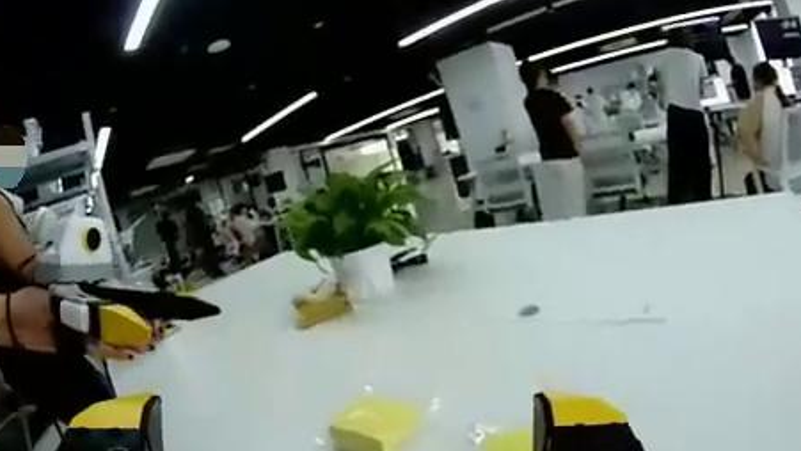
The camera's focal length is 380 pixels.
Question: Which would use up more space in a suitcase: the yellow block at pixel 370,432 or the plant?
Answer: the plant

Question: With a close-up lens at one fixed working distance, which of the plant or the yellow block at pixel 370,432 would take more scanning to image completely?
Answer: the plant

Question: If the camera faces along -z, as in OpenGL, which would have the smaller z coordinate, the yellow block at pixel 370,432 or the plant?
Answer: the plant

Question: When painting this scene from back to front, would the plant be painted after the yellow block at pixel 370,432?
Answer: no

